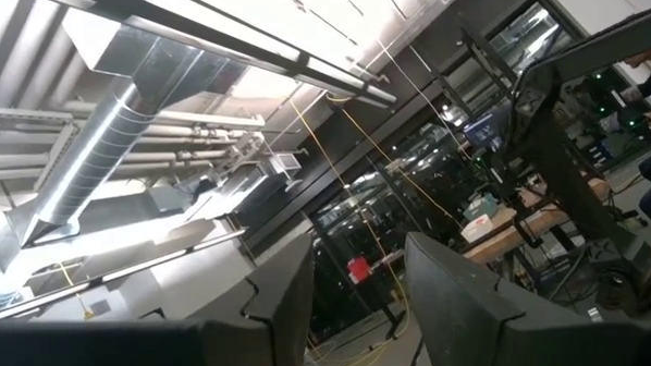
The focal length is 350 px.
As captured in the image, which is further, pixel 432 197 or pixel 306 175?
pixel 306 175

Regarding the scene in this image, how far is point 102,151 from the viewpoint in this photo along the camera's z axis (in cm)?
239.0

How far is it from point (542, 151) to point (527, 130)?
0.042 m

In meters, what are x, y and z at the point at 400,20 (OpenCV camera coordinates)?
(0.865, -1.884, 4.073)

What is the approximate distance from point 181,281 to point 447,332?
4939mm

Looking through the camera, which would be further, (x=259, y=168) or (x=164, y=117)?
(x=259, y=168)

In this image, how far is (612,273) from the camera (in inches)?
20.13

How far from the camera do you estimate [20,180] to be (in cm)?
283.4

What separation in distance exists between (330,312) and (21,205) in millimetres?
3665

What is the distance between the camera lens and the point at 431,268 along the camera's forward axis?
84 millimetres

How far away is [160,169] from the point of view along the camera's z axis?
3.703 metres

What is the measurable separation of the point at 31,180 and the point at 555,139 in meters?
3.629

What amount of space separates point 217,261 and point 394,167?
2.782 m

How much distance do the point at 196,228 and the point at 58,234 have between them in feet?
6.520

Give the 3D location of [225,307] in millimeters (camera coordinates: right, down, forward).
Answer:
(-17, 22, 62)

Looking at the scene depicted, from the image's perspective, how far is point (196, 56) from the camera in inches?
79.43

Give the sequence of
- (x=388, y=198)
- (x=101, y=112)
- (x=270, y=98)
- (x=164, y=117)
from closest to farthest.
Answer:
(x=101, y=112) < (x=164, y=117) < (x=270, y=98) < (x=388, y=198)

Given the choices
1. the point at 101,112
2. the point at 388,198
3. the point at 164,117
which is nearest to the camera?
the point at 101,112

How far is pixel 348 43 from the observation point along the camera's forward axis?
3915 millimetres

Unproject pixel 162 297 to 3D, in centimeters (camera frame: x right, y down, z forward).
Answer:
(-195.2, 137.9, 422.5)

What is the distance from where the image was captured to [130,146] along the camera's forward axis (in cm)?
245.9

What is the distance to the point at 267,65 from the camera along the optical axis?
2102mm

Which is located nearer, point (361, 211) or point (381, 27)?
point (381, 27)
